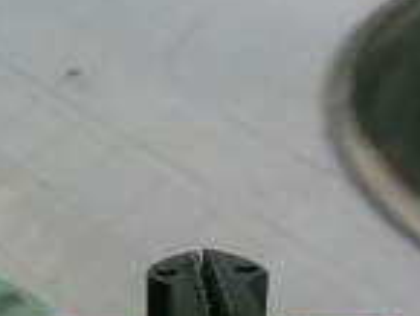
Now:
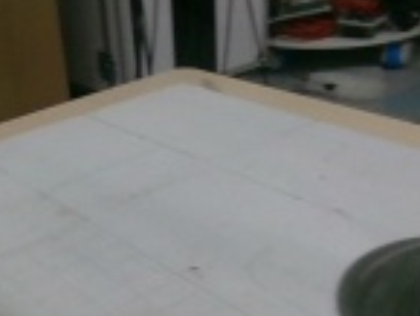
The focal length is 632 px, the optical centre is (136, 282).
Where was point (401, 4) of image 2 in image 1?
out of view
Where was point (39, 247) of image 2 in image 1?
out of view
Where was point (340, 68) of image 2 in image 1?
out of view
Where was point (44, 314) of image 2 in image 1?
out of view
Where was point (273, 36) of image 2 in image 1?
out of view
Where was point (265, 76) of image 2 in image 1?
out of view
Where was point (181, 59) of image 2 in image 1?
out of view
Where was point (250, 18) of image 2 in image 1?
out of view
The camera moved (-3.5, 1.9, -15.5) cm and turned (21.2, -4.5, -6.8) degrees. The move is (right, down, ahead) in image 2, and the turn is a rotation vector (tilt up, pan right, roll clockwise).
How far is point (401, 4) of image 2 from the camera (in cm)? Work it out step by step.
Same point in image 1: out of view, so can't triangulate
Depth ≈ 290.6 cm
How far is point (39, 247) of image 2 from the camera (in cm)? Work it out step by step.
Same point in image 1: out of view, so can't triangulate
Depth ≈ 42.8 cm
